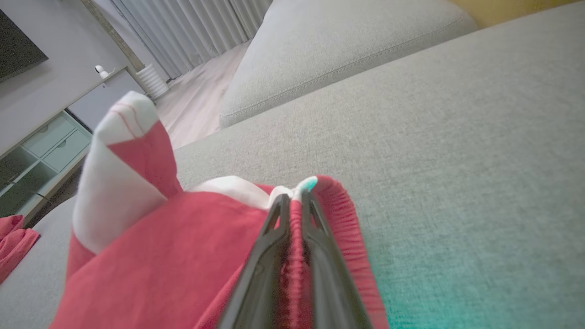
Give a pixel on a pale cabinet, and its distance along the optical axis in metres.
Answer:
(40,151), 1.549 metres

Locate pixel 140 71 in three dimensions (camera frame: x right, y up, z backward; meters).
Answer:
(-1.920, 1.410, -2.766)

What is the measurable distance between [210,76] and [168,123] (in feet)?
3.03

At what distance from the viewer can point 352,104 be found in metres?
0.22

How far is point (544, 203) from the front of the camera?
0.10 m

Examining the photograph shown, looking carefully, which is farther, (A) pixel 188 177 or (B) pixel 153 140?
(A) pixel 188 177

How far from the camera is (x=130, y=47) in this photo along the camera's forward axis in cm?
268.3

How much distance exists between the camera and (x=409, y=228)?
11.5cm

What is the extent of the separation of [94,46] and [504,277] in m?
3.67

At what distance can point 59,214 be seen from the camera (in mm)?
380

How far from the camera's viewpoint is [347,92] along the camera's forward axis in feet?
0.81

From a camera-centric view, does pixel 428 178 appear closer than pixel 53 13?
Yes

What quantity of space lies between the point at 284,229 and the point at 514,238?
101mm

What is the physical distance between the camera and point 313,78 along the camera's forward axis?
43.2 cm

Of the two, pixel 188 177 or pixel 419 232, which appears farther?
pixel 188 177

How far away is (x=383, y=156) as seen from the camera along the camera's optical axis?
0.506 ft

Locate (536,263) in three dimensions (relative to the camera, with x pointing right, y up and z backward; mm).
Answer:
(98, -33, -86)
